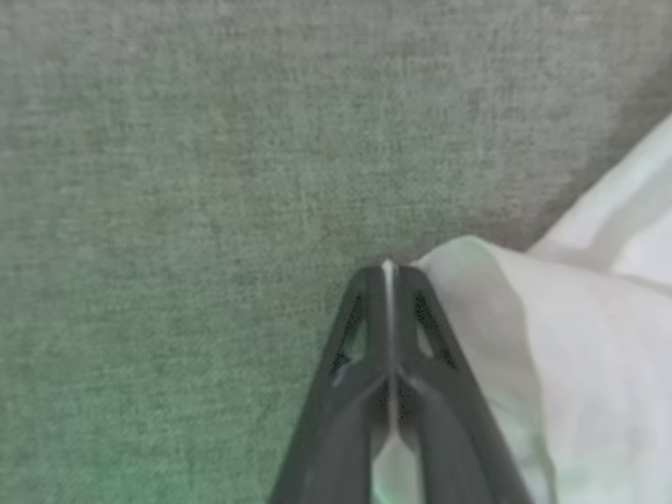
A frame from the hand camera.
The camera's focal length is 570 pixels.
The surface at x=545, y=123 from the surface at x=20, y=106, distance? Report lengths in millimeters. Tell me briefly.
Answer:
That's roughly 100mm.
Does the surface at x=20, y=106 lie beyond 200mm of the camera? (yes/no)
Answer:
No.
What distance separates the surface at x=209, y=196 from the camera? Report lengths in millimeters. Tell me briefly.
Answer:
Depth: 110mm.
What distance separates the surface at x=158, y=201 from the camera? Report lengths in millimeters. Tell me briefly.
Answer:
It's roughly 111mm from the lens.
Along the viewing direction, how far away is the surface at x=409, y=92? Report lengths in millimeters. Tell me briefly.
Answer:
It's roughly 106mm from the lens.
